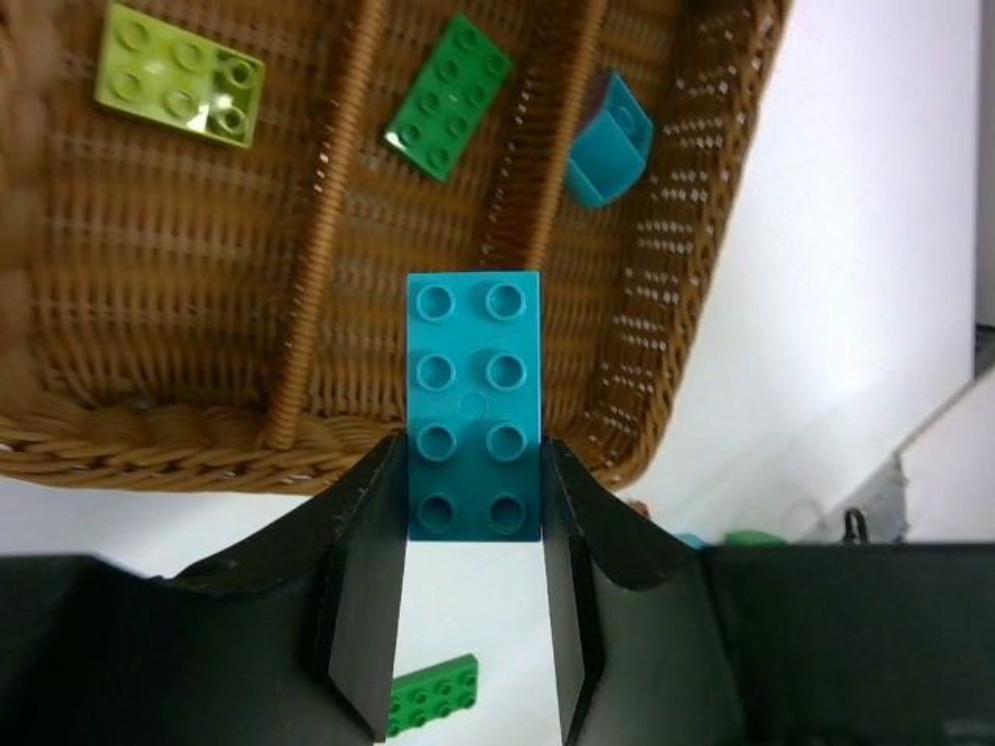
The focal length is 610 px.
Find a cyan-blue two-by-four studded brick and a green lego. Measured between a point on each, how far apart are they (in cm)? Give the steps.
Cyan-blue two-by-four studded brick: at (474, 387), depth ≈ 14.1 cm
Green lego: at (167, 76), depth ≈ 20.3 cm
Difference across the image ≈ 14.9 cm
Depth difference = 20.3 - 14.1 = 6.2 cm
Distance = √(difference across the image² + depth difference²) = √(14.9² + 6.2²) = 16.1 cm
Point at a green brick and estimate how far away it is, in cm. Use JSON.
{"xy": [426, 695], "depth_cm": 35.4}
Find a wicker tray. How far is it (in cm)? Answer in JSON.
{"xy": [202, 296], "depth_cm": 24.4}
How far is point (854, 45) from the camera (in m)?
0.41
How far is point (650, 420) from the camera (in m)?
0.31
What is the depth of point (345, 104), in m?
0.20
